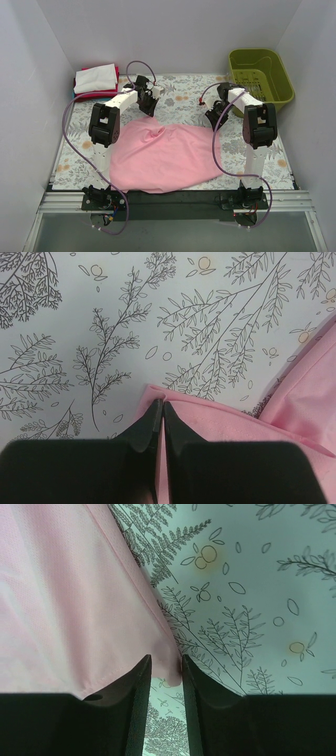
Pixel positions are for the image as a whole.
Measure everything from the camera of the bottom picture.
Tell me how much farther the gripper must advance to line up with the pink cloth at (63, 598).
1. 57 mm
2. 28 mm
2
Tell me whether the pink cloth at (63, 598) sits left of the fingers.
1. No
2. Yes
2
